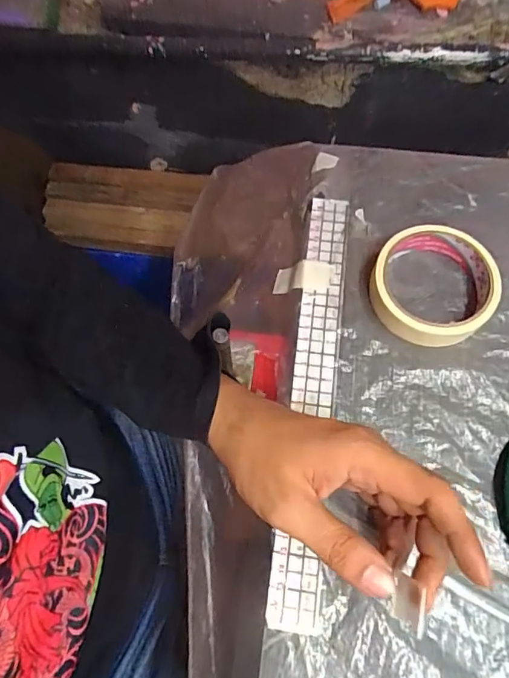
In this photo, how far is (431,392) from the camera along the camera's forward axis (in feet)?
1.12

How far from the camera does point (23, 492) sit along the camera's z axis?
332mm

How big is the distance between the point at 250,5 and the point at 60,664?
2.786ft

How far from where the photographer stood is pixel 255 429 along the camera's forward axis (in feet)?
0.87

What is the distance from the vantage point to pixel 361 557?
0.766ft

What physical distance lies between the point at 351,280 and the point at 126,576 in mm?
375

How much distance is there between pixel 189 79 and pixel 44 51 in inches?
9.57

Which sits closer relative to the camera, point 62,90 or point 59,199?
point 62,90

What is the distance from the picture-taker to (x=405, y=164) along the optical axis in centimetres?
41.6

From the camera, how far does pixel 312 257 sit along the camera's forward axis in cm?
38.6

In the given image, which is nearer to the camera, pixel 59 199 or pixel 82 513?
pixel 82 513

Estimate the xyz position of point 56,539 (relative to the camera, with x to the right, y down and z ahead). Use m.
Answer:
(-0.147, 0.149, 0.350)

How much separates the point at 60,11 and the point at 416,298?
739mm

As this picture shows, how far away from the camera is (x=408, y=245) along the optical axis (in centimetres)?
37.5

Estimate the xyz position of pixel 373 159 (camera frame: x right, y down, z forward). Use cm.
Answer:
(10.6, -15.9, 41.7)

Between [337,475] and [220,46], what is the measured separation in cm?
65.8

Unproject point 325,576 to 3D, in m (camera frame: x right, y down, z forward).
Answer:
(0.045, 0.149, 0.296)

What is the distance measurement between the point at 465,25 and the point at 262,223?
481mm

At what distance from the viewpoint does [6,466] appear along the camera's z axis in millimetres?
284

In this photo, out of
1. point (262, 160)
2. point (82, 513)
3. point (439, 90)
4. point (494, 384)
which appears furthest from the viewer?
point (439, 90)

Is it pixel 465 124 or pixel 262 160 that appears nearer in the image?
pixel 262 160

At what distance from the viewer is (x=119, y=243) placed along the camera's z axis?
0.90 meters

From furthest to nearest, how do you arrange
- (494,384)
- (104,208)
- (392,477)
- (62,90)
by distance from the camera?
(104,208) > (62,90) > (494,384) > (392,477)
